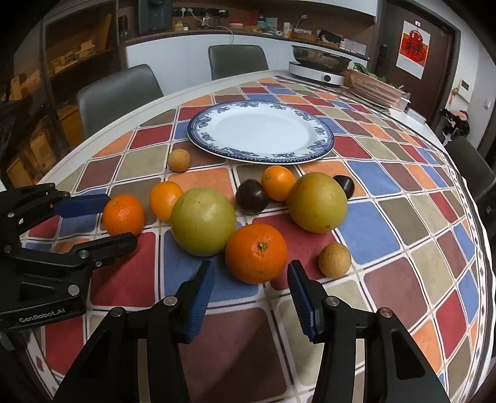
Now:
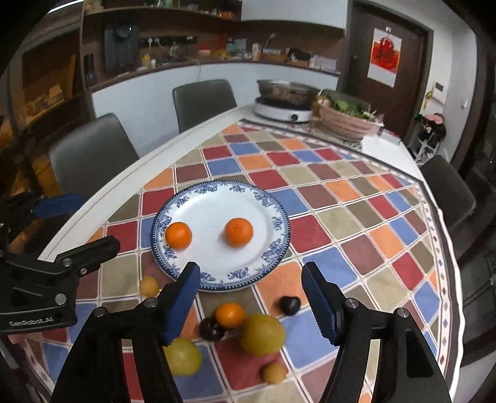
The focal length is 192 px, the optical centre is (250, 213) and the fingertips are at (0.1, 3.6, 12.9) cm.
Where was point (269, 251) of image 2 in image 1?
[314, 145]
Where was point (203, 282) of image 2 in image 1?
[245, 156]
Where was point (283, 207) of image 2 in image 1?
[324, 122]
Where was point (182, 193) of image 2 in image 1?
[223, 105]
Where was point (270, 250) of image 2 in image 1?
[315, 145]
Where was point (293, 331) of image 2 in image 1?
[348, 218]
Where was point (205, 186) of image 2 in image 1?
[246, 102]
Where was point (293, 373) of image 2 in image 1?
[354, 270]
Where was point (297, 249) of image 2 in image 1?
[340, 153]
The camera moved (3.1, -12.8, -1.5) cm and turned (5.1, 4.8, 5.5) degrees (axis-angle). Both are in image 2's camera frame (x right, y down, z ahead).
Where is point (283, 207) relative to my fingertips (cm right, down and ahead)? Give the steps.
Match in image 1: (324, 122)
Lens distortion: too large to triangulate
Estimated depth ≈ 31.8 cm
Right of the camera = (x - centre x) × depth / focal length = (283 - 250) × 31.8 / 192 = 5.5 cm
Down from the camera = (y - centre y) × depth / focal length = (207 - 213) × 31.8 / 192 = -1.0 cm
From the fingertips = (right, down, depth) - fingertips = (5.5, -1.0, 31.8) - (0.1, 3.6, 12.9) = (5.4, -4.6, 18.9) cm
If I closed now, would that point be between the fingertips? no
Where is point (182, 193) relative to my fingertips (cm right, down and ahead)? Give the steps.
Match in image 1: (223, 105)
Lens distortion: too large to triangulate
Estimated depth ≈ 33.4 cm
Right of the camera ≈ -12.5 cm
Down from the camera ≈ -3.7 cm
From the fingertips = (right, down, depth) - fingertips = (-12.5, -3.7, 33.4) - (0.1, 3.6, 12.9) = (-12.6, -7.3, 20.5) cm
If I closed now, would that point be between the fingertips? no
